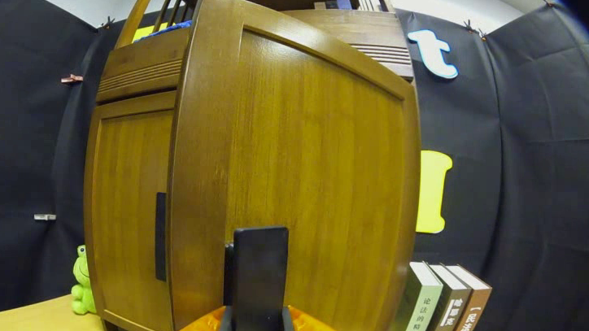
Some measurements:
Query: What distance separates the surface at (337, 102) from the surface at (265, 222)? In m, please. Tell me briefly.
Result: The real-world distance between the surface at (337, 102) and the surface at (265, 222) is approximately 0.116 meters.
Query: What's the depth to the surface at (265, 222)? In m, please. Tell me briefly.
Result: From the viewpoint of this photo, the surface at (265, 222) is 0.152 meters away.
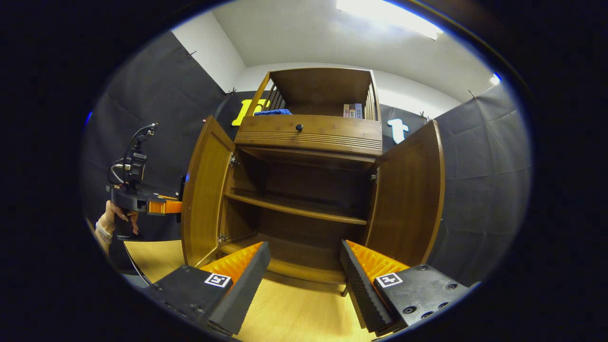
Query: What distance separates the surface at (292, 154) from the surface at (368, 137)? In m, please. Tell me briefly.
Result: The real-world distance between the surface at (292, 154) and the surface at (368, 137) is approximately 0.274 meters.
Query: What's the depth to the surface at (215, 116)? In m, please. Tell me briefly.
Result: From the viewpoint of this photo, the surface at (215, 116) is 1.101 meters away.
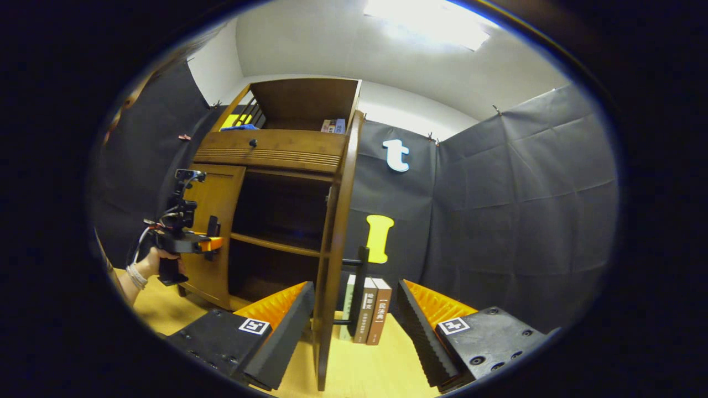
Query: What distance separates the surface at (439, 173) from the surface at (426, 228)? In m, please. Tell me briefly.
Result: The real-world distance between the surface at (439, 173) and the surface at (426, 228) is approximately 0.418 meters.
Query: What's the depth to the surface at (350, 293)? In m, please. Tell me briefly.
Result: From the viewpoint of this photo, the surface at (350, 293) is 0.475 meters away.
